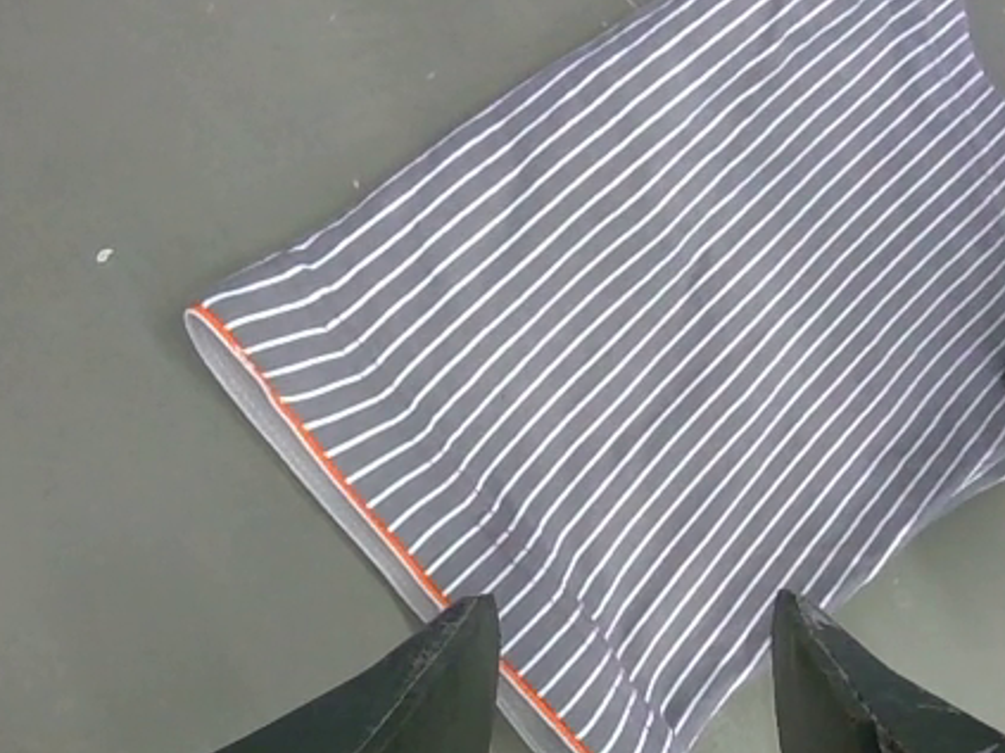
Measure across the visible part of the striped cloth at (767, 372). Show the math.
Physical size ≈ 17.9 cm
Opposite edges: (522, 86), (909, 537)
Size in pixels = sqrt((909 - 522)^2 + (537 - 86)^2) = 594 px
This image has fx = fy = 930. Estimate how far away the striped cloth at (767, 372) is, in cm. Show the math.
Depth = focal length * physical size / size in pixels = 930 * 17.9 / 594 = 28.0 cm
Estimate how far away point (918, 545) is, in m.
0.298
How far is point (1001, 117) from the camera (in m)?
0.328
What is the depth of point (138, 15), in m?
0.227
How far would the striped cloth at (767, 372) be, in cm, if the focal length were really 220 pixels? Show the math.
Depth = focal length * physical size / size in pixels = 220 * 17.9 / 594 = 6.6 cm
